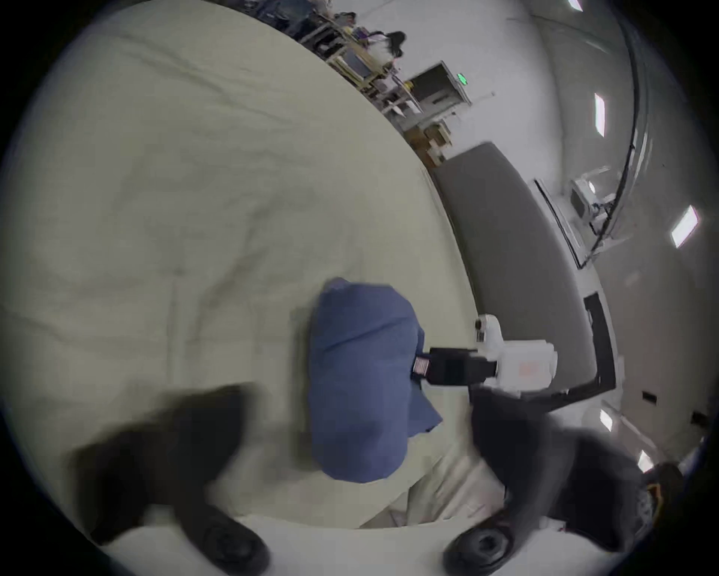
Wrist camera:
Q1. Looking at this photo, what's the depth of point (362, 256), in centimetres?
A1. 30.2 cm.

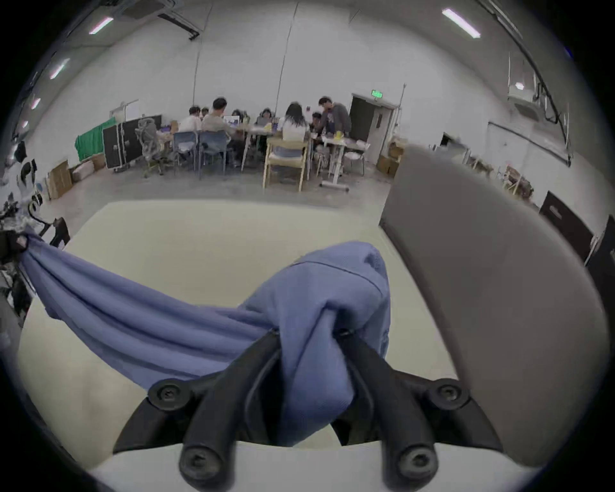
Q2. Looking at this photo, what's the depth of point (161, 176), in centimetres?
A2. 250.2 cm.

